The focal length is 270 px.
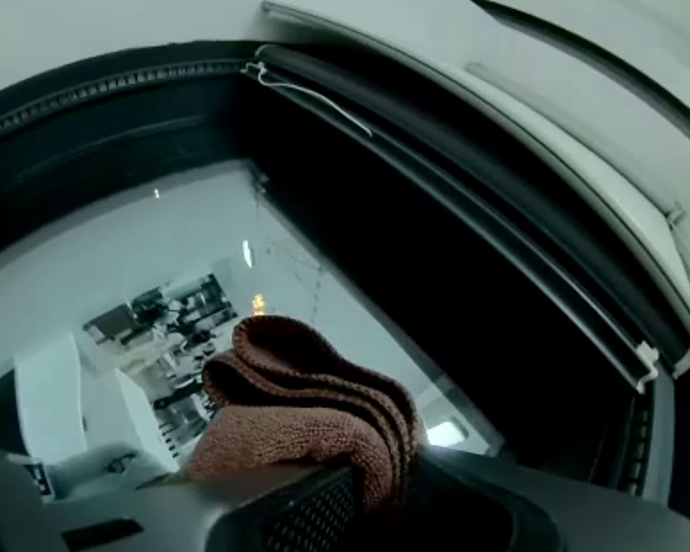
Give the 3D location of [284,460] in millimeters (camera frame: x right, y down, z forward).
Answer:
(-23, 61, 78)

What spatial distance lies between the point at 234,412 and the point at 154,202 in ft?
1.762

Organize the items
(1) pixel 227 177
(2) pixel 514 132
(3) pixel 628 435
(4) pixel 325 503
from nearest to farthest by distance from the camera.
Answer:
(4) pixel 325 503, (3) pixel 628 435, (2) pixel 514 132, (1) pixel 227 177

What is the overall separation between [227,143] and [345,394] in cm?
54.8

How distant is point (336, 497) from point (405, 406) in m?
0.040

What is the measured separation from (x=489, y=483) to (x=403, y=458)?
35 mm

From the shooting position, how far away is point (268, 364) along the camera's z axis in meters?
0.110

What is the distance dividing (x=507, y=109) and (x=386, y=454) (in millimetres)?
249

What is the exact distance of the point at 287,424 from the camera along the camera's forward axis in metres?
0.086

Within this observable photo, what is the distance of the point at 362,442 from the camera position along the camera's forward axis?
0.078m

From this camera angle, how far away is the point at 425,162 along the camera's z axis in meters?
0.219

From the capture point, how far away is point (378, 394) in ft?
0.299

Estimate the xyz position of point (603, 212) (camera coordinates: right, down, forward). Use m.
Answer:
(0.185, -0.055, 0.144)

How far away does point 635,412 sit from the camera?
96mm

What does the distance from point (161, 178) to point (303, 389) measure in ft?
1.739

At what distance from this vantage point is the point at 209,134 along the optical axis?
460 millimetres

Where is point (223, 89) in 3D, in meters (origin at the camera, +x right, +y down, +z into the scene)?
(-0.212, -0.318, 0.416)

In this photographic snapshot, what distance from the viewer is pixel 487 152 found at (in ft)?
0.677

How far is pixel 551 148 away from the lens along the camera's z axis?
0.161 m

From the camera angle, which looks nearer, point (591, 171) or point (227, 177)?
point (591, 171)

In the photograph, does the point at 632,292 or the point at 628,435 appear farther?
the point at 632,292

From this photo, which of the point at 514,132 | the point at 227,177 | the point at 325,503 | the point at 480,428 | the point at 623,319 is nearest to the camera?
the point at 325,503

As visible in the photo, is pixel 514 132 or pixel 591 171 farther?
pixel 514 132
